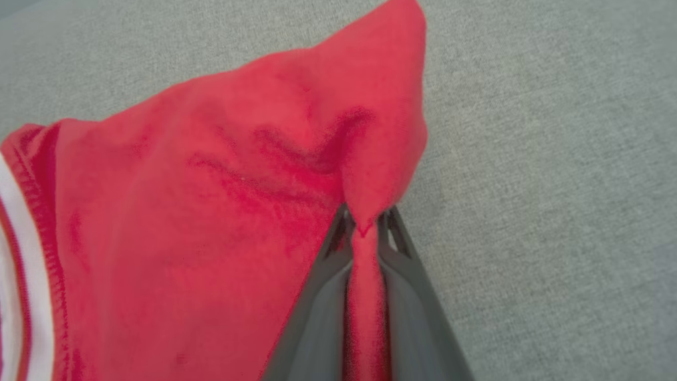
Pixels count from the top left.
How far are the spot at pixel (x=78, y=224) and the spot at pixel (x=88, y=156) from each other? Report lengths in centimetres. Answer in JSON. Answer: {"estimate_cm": 3.7}
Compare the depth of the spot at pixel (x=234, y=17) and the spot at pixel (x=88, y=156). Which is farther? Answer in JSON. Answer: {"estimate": "spot at pixel (x=234, y=17)"}
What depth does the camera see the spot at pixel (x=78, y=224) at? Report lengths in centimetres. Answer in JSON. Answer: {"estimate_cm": 17.6}
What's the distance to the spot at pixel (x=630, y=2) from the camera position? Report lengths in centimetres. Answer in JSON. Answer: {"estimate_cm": 17.7}
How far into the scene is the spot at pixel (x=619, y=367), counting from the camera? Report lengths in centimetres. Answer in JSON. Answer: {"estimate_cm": 12.3}
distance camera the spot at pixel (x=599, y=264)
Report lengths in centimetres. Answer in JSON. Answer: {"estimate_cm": 13.6}
